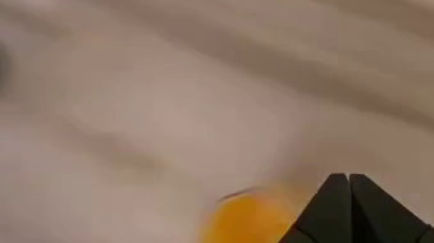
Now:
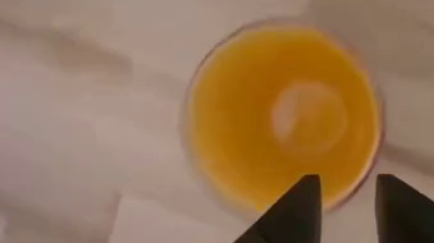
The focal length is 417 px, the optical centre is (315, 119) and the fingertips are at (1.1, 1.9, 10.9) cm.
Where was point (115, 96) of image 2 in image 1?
[150, 188]
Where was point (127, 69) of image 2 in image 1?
[160, 170]
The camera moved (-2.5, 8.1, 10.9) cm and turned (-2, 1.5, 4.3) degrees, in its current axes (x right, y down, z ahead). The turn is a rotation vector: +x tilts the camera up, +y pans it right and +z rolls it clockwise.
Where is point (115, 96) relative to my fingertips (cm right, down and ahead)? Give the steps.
In image 1: (150, 188)
Lens distortion: small
With the camera's turn undone = (150, 188) rotated by (2, -1.5, -4.3) degrees = (143, 186)
Shift in y = 186 - 96 = 90 px
Pixels from centre = 186 - 119 = 67 px
Depth = (focal length * move down - pixels from centre * move ahead) / shift = (417 * 8.1 - 67 * 10.9) / 90 = (3377.7 - 730.3) / 90 = 2647.4 / 90 = 29.4 cm
Right of the camera = (x - centre x) * depth / focal length = (115 - 315) * 29.4 / 417 = -14.1 cm
Down from the camera = (y - centre y) * depth / focal length = (96 - 119) * 29.4 / 417 = -1.6 cm
From the fingertips = (right, down, depth) - fingertips = (-14.1, -1.6, 29.4) - (1.1, 1.9, 10.9) = (-15.2, -3.5, 18.5) cm
Between the fingers? no
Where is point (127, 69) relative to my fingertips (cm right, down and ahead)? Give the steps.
In image 1: (160, 170)
Lens distortion: small
With the camera's turn undone = (160, 170) rotated by (2, -1.5, -4.3) degrees = (152, 168)
Shift in y = 168 - 69 = 99 px
Pixels from centre = 168 - 119 = 49 px
Depth = (focal length * move down - pixels from centre * move ahead) / shift = (417 * 8.1 - 49 * 10.9) / 99 = (3377.7 - 534.1) / 99 = 2843.6 / 99 = 28.7 cm
Right of the camera = (x - centre x) * depth / focal length = (127 - 315) * 28.7 / 417 = -12.9 cm
Down from the camera = (y - centre y) * depth / focal length = (69 - 119) * 28.7 / 417 = -3.4 cm
From the fingertips = (right, down, depth) - fingertips = (-12.9, -3.4, 28.7) - (1.1, 1.9, 10.9) = (-14.0, -5.3, 17.8) cm
Between the fingers? no
